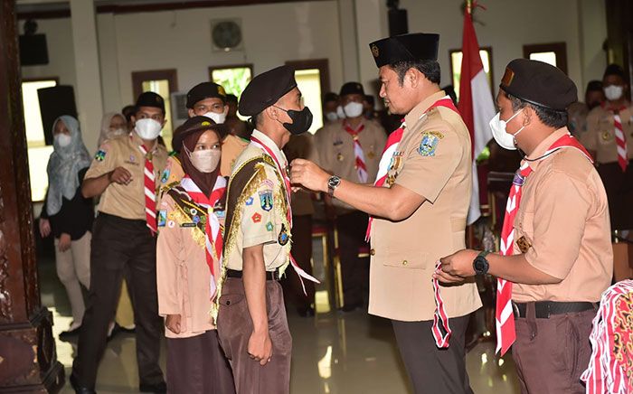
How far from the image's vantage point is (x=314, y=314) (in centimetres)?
671

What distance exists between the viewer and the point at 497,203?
18.7 ft

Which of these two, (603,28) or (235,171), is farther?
(603,28)

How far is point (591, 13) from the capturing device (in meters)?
12.6

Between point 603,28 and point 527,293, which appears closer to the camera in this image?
point 527,293

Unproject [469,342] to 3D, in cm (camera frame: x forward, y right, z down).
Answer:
(534, 96, 91)

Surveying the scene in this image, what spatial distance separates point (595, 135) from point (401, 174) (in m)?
5.57

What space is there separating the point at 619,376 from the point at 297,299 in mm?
4588

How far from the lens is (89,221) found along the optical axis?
6.32m

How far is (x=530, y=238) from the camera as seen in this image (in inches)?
96.2

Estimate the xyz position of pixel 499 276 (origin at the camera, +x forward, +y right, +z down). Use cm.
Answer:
(245, 53, 23)

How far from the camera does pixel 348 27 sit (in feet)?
40.0

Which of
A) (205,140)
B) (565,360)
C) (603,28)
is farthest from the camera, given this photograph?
(603,28)

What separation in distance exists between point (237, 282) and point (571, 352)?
108 centimetres

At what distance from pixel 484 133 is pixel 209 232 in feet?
7.65

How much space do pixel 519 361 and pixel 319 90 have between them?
34.8ft

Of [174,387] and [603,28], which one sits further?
[603,28]

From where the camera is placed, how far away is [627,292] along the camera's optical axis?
2.37 m

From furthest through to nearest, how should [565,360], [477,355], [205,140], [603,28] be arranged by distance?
[603,28] > [477,355] > [205,140] > [565,360]

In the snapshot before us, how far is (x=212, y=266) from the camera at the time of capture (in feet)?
11.7

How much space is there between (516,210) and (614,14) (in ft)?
32.9

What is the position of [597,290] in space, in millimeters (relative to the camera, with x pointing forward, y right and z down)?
(2439, 805, 268)

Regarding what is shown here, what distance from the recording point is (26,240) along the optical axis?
15.1 feet
